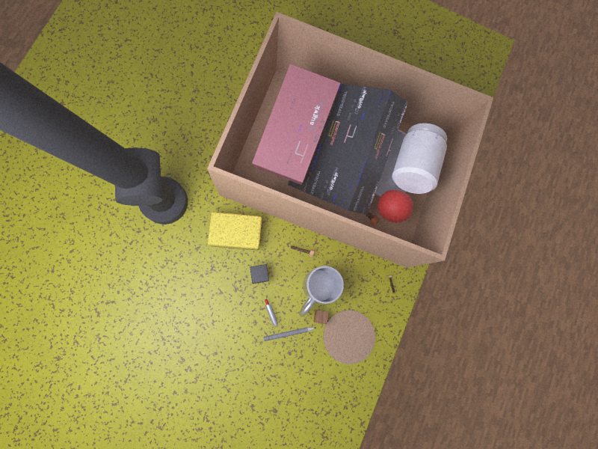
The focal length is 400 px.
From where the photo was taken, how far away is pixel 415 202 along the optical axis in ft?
2.67

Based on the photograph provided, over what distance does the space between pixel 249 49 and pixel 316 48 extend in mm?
195

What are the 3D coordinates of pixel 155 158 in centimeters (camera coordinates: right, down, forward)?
(-21.7, -10.0, 59.7)

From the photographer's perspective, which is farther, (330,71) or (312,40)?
(330,71)

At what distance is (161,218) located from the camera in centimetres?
73.2

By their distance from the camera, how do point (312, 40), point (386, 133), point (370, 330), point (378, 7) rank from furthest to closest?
point (378, 7), point (370, 330), point (312, 40), point (386, 133)

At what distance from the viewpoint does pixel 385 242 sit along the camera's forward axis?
65.5 cm

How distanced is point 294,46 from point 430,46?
0.34 meters

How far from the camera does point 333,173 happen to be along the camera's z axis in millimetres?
682

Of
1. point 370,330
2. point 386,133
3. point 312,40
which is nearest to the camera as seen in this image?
point 386,133

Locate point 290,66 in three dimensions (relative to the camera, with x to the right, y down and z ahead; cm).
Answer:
(-1.4, -26.3, 65.9)

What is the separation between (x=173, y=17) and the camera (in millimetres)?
840

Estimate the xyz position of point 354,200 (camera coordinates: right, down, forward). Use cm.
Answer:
(9.2, -4.0, 65.5)

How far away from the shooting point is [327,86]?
2.162ft

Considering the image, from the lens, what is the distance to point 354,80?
767 mm

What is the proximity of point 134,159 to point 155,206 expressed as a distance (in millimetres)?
159

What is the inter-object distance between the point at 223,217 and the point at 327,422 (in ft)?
1.40

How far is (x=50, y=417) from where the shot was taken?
69.1 centimetres

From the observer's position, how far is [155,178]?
592 millimetres

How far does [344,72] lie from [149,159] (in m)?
0.40

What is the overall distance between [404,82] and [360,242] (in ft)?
0.98

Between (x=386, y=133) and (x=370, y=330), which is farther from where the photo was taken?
(x=370, y=330)
